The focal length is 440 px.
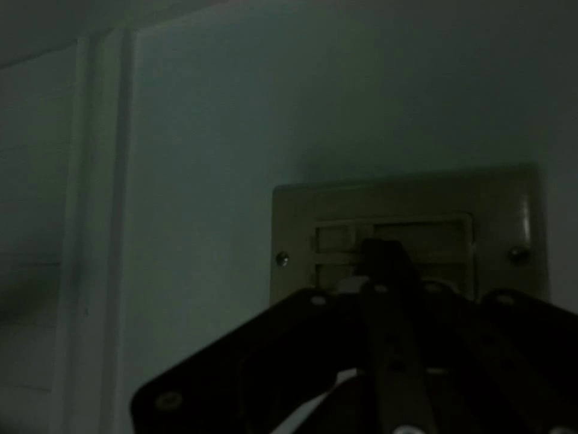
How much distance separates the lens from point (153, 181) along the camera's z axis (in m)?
0.30

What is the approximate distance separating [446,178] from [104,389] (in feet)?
0.83

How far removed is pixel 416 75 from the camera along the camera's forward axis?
229 mm

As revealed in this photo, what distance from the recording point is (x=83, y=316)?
30.7 centimetres

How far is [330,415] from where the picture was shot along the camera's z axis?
0.277 feet

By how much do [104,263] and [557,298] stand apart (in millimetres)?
266

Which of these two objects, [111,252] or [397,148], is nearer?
[397,148]

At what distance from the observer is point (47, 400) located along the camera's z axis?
12.55 inches

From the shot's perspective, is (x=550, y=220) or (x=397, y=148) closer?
(x=550, y=220)

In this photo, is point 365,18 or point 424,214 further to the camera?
point 365,18

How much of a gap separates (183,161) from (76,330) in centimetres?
13.9

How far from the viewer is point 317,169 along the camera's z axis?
0.25m

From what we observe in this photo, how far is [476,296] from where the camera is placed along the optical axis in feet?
0.53

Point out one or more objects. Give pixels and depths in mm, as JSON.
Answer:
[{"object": "switch", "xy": [321, 204], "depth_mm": 194}]

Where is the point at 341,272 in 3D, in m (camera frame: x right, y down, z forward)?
(0.022, 0.023, 0.184)

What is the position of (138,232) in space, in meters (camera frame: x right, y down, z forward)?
(-0.101, 0.011, 0.299)

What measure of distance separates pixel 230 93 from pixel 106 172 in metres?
0.11

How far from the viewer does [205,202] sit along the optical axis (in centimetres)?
27.8
